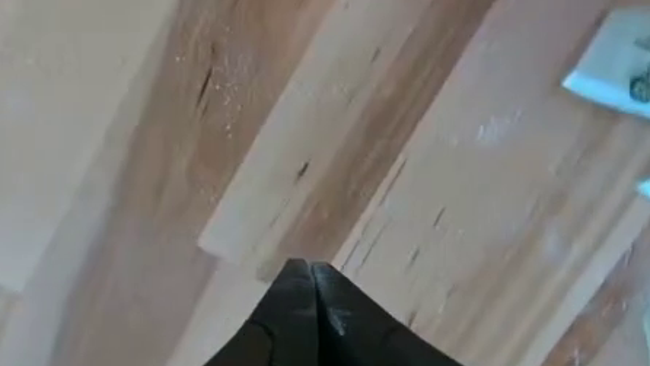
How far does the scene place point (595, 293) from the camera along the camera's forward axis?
178 mm

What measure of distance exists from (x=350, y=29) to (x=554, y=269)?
109 millimetres

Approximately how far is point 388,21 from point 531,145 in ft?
0.21

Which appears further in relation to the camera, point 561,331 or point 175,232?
point 561,331

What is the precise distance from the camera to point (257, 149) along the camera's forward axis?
15.7 centimetres

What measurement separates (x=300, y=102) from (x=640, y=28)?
108 millimetres

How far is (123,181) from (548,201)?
0.14 metres

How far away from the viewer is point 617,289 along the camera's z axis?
7.01 inches

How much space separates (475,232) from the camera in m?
0.17

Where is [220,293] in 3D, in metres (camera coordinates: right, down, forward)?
(-0.037, 0.039, 0.162)

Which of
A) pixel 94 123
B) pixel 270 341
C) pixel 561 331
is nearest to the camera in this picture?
pixel 270 341

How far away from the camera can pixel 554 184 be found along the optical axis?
0.557 feet

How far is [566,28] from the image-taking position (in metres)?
0.16

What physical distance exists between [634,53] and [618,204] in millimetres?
50

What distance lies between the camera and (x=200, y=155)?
15.5cm

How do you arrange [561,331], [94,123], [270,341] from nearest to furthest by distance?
[270,341] < [94,123] < [561,331]

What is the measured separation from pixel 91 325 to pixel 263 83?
0.10 m

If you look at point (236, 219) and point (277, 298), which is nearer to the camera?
point (277, 298)

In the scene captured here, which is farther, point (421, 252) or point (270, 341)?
point (421, 252)

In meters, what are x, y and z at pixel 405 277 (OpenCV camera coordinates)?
(0.028, 0.033, 0.169)

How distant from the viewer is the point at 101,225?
0.504 ft

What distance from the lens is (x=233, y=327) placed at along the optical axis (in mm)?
164

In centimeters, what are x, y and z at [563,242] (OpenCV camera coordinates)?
(8.2, 2.1, 17.3)
